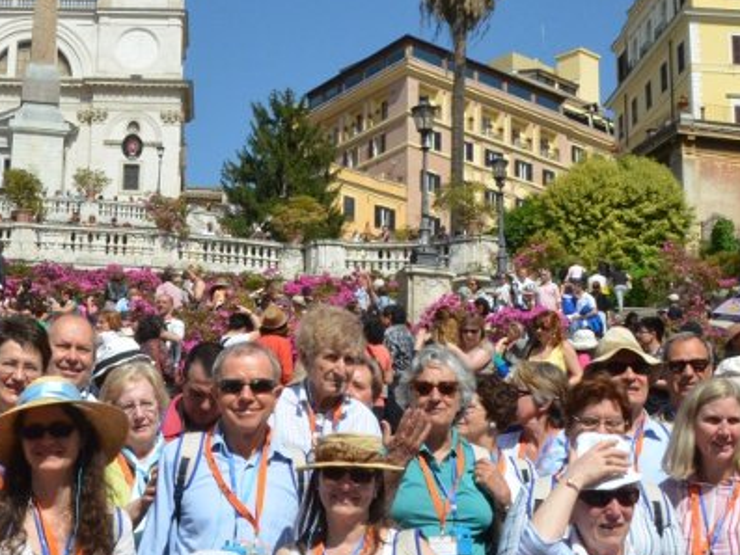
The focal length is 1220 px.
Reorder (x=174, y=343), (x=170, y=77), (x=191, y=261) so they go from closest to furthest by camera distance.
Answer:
(x=174, y=343)
(x=191, y=261)
(x=170, y=77)

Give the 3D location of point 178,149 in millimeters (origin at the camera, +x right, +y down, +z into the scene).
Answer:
(-11144, -7444, 70403)

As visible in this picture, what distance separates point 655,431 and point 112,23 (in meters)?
70.3

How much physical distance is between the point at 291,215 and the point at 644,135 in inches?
866

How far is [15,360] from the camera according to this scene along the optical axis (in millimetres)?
5160

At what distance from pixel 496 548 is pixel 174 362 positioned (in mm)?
10322

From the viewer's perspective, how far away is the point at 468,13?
48266 mm

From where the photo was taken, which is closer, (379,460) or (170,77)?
(379,460)

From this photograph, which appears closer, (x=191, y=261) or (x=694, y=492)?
(x=694, y=492)

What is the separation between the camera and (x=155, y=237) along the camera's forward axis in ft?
119

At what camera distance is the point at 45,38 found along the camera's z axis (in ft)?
190

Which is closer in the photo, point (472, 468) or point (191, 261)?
point (472, 468)

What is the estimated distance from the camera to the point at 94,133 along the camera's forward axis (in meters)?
70.0

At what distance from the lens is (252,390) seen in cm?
480

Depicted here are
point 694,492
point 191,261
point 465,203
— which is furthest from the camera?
point 465,203

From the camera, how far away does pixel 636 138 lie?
62.5 m

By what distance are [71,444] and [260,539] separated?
0.88 meters

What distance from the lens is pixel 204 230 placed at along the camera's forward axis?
4349cm

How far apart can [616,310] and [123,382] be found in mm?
24988

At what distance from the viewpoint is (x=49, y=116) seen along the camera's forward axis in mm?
56567

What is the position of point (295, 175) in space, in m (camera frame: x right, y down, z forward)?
(-3.69, -4.94, 59.82)

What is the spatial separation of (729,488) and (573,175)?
139 ft

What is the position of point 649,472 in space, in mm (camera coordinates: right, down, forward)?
(1185, 847, 5525)
